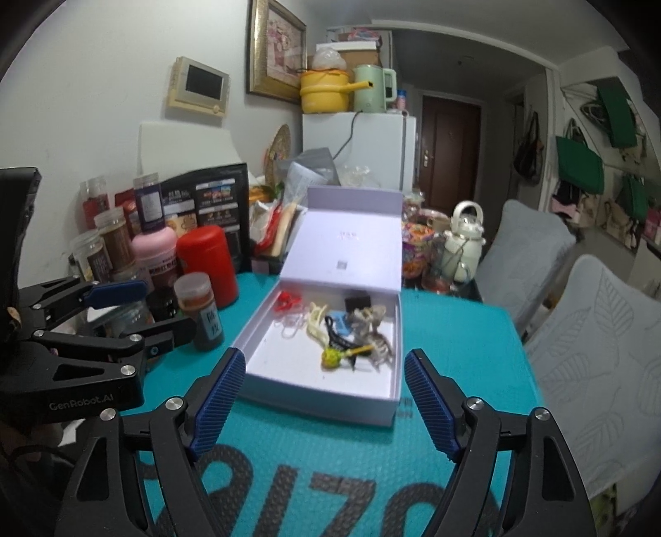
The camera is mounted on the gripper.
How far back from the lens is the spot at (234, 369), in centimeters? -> 10.4 centimeters.
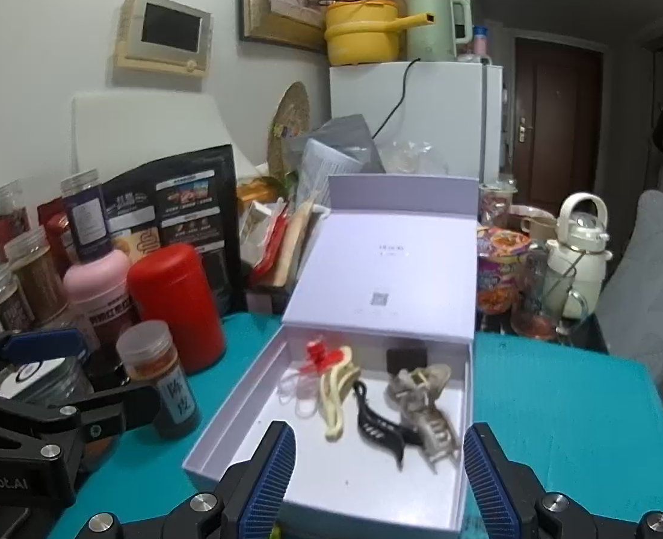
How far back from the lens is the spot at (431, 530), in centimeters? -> 18.7 centimeters.
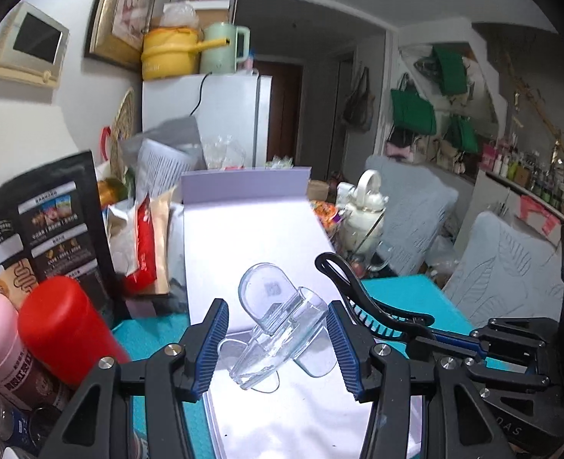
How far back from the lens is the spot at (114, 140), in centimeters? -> 38.2 centimeters.
